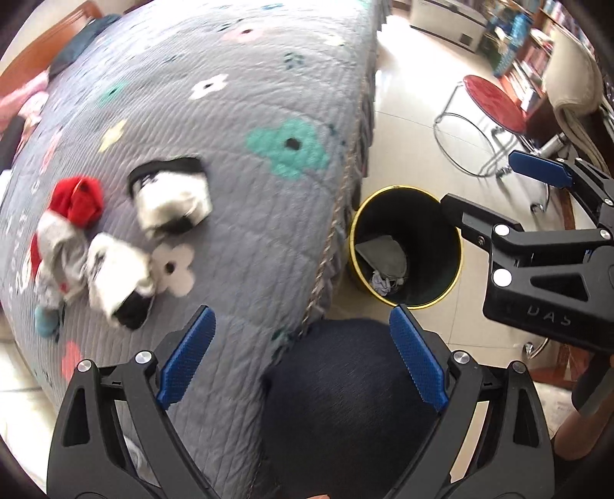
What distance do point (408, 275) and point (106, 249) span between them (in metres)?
0.662

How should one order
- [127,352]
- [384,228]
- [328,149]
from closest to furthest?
[127,352], [328,149], [384,228]

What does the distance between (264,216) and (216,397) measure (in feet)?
0.532

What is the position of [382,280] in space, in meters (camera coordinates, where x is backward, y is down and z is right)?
(-0.588, 0.093, 0.213)

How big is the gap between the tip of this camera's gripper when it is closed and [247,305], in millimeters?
70

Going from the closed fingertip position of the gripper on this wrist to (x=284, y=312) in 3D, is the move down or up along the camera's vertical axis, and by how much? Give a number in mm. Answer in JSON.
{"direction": "down", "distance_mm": 23}

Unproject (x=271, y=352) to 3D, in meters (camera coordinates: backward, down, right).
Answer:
(-0.187, 0.093, -0.025)

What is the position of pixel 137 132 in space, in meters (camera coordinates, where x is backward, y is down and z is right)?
(-0.228, -0.146, -0.212)

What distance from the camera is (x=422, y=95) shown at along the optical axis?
81.8 cm

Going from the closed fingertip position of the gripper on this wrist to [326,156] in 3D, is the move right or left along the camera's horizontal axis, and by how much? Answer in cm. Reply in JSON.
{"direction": "right", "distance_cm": 2.7}

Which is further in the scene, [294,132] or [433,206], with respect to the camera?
[433,206]

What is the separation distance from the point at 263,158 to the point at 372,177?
0.591 m

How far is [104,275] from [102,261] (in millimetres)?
17

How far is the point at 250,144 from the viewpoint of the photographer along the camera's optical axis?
21.4cm

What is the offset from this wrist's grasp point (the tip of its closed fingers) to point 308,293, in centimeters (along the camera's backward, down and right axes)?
(-9.7, 1.2, 0.7)

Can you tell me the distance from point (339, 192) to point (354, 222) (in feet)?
0.557

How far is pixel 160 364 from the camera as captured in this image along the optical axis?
6.6 centimetres

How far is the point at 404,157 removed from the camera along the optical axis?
0.735 m

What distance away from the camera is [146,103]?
0.797ft

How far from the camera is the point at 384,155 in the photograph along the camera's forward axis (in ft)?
2.427

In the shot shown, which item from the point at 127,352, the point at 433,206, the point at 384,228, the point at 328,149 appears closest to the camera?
the point at 127,352

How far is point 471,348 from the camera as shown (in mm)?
563

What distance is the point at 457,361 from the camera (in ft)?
0.206

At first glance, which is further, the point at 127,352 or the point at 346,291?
the point at 346,291

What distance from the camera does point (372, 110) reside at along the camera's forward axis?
1.828 feet

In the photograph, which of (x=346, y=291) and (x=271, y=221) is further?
(x=346, y=291)

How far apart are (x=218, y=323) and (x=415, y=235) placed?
55.4 centimetres
